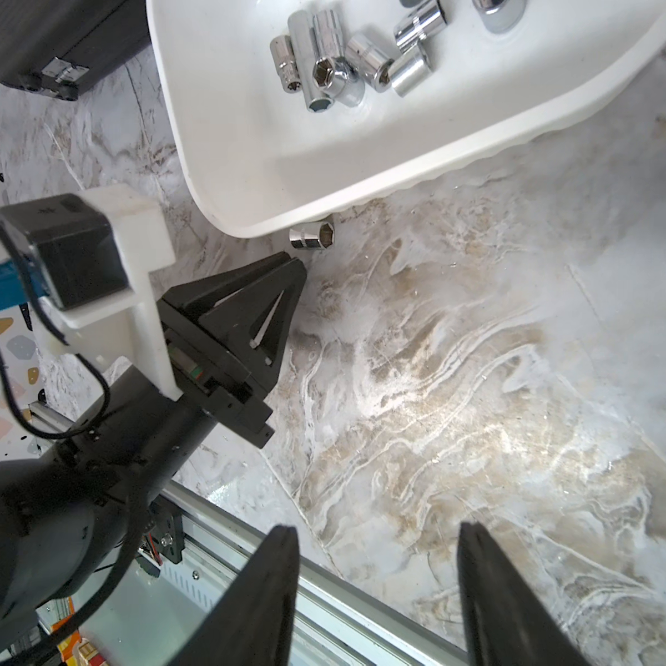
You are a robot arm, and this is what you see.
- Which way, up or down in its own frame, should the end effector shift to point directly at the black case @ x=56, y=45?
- up
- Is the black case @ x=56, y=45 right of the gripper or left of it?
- left
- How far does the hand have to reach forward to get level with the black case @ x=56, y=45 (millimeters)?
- ~285 mm
